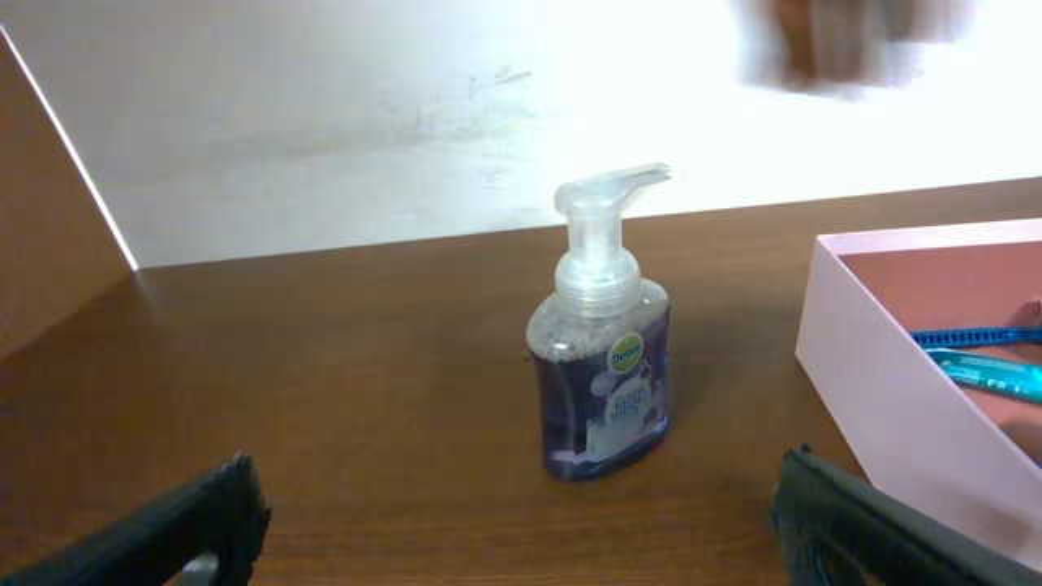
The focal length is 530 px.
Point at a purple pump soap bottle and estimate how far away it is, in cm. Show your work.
Pixel: (603, 352)
Edges: (528, 322), (668, 322)
Size in pixels = 668 - 528 = 140 px
Actual size ~ 7.2 cm
Distance from the camera = focal length * actual size / size in pixels = 530 * 7.2 / 140 = 27.3 cm
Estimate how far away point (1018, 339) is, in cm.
33.7
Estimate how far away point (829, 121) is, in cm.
55.8
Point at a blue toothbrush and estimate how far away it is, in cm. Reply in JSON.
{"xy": [977, 339], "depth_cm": 34.0}
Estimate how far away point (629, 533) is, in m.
0.27
